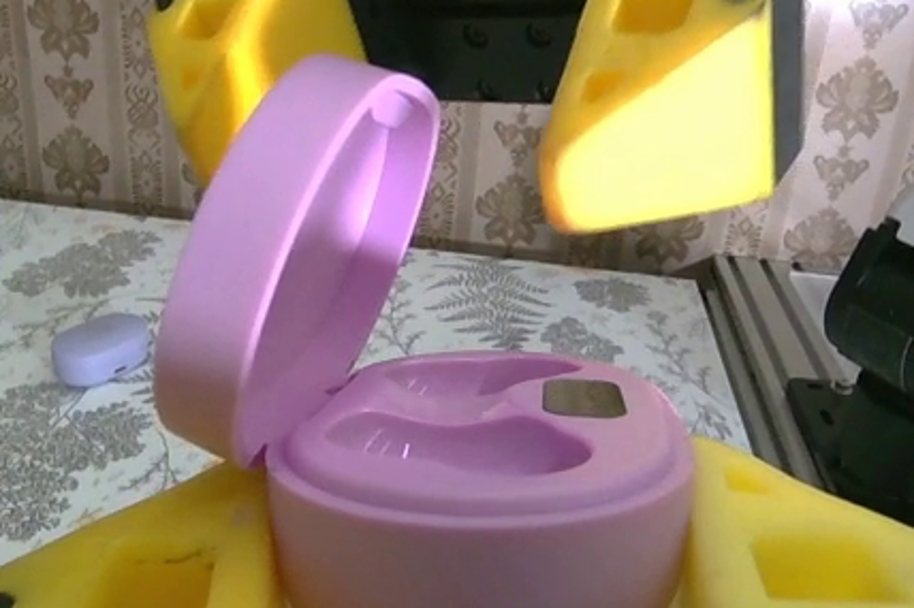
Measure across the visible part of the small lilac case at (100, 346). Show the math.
Real span: about 3.9 cm
Edges: (89, 321), (114, 376)
Span in the image = sqrt((114 - 89)^2 + (376 - 321)^2) = 60 px
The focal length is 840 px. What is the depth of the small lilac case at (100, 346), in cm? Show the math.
Depth = focal length * real span / span in the image = 840 * 3.9 / 60 = 54.6 cm
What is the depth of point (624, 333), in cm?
61.6
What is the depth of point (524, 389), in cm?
8.7
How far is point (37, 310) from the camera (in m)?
0.582
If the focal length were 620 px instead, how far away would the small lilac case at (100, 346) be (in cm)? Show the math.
Depth = focal length * real span / span in the image = 620 * 3.9 / 60 = 40.3 cm
